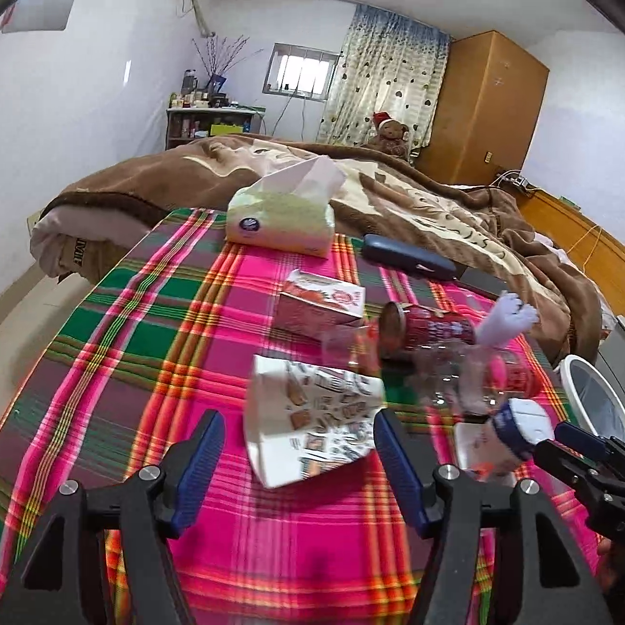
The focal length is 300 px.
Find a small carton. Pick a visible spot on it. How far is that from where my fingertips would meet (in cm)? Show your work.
Where the fingertips would meet: pixel (301, 414), depth ≈ 13.1 cm
Small carton: pixel (314, 305), depth ≈ 23.1 cm
Forward = object depth - fingertip depth = 23.1 - 13.1 = 10.0 cm
Right of the fingertips ≈ 1.0 cm
Down from the fingertips ≈ -6.0 cm
Straight-line distance = sqrt(forward^2 + right^2 + down^2) = sqrt(10.0^2 + 1.0^2 + (-6.0)^2) = 11.7 cm
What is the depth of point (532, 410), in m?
0.160
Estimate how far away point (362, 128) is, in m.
2.034
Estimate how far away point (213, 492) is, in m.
0.144
